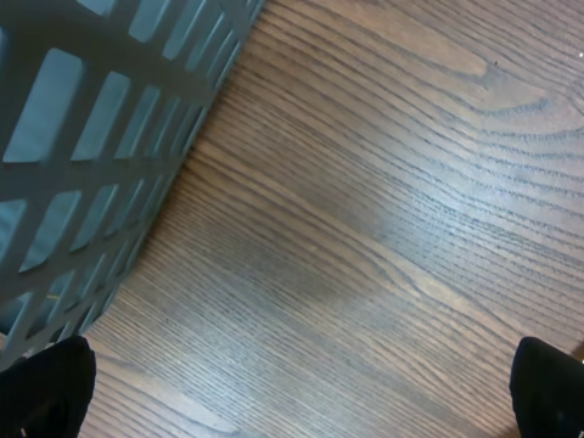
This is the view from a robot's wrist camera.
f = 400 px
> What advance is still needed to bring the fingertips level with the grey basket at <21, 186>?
0.6 inches.
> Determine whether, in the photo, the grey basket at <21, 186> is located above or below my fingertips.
Above.
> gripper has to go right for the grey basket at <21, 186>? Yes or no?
No.
